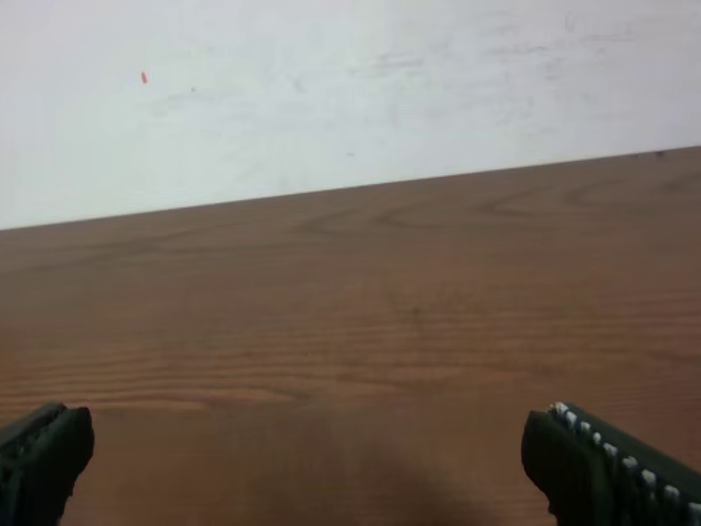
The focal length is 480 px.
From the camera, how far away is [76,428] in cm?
8.9

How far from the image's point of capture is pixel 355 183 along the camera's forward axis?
0.607 m

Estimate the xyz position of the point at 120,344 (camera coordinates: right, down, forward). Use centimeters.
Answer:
(-19.3, 6.8, 38.3)

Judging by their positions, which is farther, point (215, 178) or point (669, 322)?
point (215, 178)

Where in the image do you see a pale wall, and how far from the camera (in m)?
(308,88), 0.546 m

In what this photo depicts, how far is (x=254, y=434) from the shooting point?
0.974ft

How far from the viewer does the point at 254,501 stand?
0.259 metres

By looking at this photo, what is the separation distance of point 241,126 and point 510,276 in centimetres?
35.0

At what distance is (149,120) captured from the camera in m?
0.550

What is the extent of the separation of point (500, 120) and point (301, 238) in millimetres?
282

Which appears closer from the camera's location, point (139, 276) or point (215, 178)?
point (139, 276)

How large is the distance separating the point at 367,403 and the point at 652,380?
0.179m

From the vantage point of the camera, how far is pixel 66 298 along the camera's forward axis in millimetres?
450

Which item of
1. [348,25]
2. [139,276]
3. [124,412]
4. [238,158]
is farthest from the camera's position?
[238,158]

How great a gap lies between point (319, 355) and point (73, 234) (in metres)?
0.407

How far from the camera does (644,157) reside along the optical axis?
1.979 feet

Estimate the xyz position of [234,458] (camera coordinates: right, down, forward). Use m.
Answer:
(-0.071, 0.119, 0.283)

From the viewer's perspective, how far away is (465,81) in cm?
55.5
